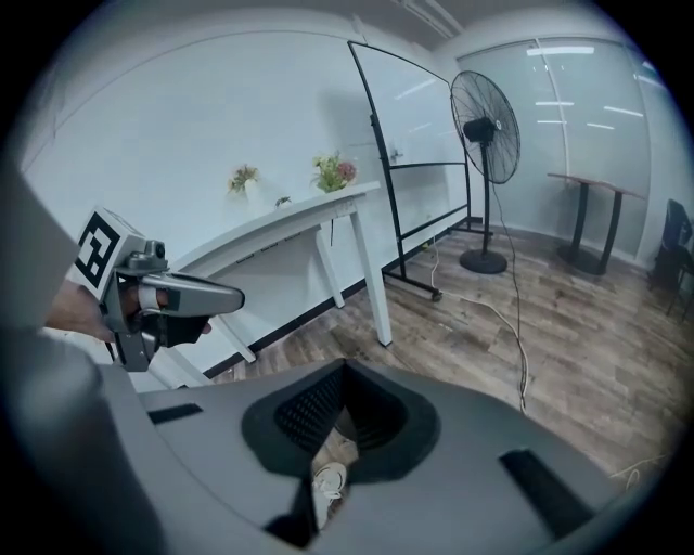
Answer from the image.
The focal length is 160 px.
> Tell me how far into the scene the spot at (x=344, y=275) sits, measured from the camera.
122.5 cm
> Of the spot at (x=288, y=346) and the spot at (x=420, y=363), which one is farther from the camera?
the spot at (x=288, y=346)
> what depth is the spot at (x=304, y=346) at
97.3 cm
> Is the spot at (x=232, y=364) at less than 50 cm from the camera? Write 1 for yes and 0 for no.
0
> Tell me the distance from the viewpoint to the spot at (x=311, y=337).
102.7 cm
